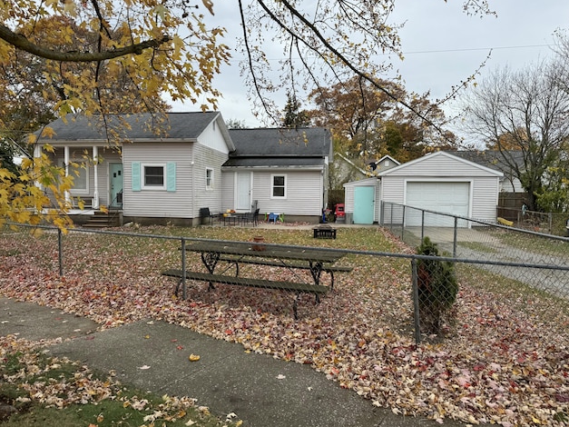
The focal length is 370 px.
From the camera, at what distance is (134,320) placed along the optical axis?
16.0 feet

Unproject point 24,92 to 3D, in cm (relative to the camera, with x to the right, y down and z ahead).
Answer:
(-1176, -547, 1642)

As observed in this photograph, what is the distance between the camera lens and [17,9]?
5472 millimetres

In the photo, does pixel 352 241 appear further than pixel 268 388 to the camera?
Yes

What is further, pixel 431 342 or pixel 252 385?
pixel 431 342

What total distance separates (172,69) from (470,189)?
51.4 feet

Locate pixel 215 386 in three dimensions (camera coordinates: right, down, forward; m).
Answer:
(-0.60, 1.51, 3.19)

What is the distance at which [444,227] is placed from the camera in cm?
954

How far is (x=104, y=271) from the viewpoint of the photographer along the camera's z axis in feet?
25.5

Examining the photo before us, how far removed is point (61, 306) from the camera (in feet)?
18.1

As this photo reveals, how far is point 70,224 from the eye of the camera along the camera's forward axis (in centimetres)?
298

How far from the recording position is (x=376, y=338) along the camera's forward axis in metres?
4.24

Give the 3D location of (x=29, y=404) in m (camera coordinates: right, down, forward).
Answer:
(-1.98, 1.49, 2.84)

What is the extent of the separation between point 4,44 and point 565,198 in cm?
1955

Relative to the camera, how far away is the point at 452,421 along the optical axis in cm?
274

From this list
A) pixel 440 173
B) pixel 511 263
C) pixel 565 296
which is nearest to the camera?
pixel 511 263

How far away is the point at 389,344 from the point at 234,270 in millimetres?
4605

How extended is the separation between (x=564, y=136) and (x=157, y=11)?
19466 mm

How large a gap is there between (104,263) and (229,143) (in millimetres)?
12764

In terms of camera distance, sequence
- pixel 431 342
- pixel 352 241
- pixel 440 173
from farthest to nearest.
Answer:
pixel 440 173, pixel 352 241, pixel 431 342

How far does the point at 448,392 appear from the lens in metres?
3.10

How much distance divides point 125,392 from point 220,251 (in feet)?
9.62

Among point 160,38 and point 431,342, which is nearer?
point 160,38
